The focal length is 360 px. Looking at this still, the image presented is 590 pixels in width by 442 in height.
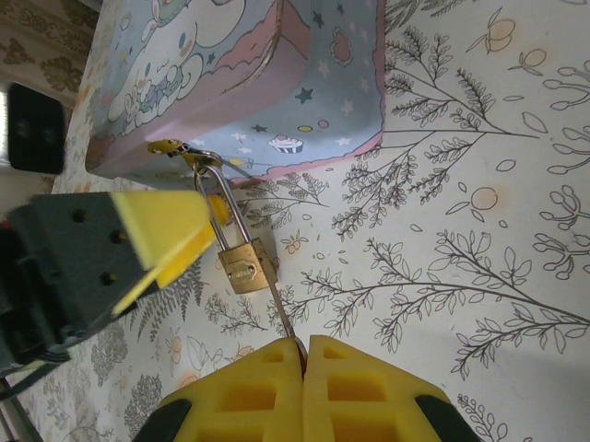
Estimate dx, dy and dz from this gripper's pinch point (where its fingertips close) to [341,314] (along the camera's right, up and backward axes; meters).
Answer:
(0.019, -0.007, -0.069)

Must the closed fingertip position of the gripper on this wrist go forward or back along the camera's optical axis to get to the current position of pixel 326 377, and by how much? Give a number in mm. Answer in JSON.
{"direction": "back", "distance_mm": 23}

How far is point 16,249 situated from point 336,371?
0.526 ft

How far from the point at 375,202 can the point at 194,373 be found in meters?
0.157

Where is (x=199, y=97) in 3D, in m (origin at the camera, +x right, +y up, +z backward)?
(-0.039, 0.049, -0.141)

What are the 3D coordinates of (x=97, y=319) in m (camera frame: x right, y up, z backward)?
(-0.082, -0.041, -0.146)

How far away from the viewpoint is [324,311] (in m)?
0.170

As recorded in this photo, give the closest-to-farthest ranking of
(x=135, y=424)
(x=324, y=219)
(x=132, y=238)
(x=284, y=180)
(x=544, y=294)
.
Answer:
(x=544, y=294)
(x=132, y=238)
(x=324, y=219)
(x=284, y=180)
(x=135, y=424)

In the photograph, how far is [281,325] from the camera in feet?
0.603

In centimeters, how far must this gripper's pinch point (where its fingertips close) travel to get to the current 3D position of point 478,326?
6.9

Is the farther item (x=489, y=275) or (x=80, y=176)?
(x=80, y=176)

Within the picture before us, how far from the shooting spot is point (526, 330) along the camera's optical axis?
114mm

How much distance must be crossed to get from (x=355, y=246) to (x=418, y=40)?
0.101 metres

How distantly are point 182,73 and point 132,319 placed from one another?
0.724 feet

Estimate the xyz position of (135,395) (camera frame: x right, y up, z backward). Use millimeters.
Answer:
(-121, -131, -267)

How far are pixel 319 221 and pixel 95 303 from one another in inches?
4.19

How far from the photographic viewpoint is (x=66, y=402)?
353mm

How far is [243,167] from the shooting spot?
0.199m

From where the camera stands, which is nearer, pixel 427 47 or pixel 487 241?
pixel 487 241

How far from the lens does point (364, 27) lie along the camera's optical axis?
0.534ft

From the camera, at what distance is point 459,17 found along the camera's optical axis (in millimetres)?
156

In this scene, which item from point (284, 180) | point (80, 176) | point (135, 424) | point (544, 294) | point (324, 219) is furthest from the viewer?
point (80, 176)

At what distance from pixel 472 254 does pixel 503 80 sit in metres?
0.068

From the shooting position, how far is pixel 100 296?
146 millimetres

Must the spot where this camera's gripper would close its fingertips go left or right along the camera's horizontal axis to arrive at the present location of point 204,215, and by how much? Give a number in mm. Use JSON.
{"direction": "left", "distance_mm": 44}

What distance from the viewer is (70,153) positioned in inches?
22.22
